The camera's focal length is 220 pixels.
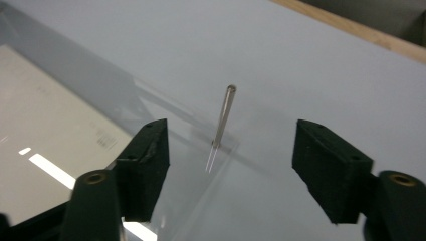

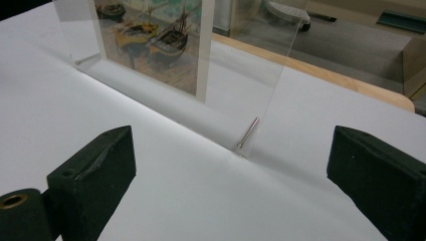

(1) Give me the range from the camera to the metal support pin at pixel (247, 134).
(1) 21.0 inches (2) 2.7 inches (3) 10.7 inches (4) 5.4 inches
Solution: 3
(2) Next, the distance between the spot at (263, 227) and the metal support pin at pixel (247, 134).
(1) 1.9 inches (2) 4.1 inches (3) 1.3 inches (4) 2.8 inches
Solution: 2
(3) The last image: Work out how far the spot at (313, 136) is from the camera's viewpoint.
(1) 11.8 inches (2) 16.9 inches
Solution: 1
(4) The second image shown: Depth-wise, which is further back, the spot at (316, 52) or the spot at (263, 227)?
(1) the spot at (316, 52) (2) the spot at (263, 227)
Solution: 1
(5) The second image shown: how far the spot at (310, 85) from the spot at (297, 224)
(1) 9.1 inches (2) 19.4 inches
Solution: 1
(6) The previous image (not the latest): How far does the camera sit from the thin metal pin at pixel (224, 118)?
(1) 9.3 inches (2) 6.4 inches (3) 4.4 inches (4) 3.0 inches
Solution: 2
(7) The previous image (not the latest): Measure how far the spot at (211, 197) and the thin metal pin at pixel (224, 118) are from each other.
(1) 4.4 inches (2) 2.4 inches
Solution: 2
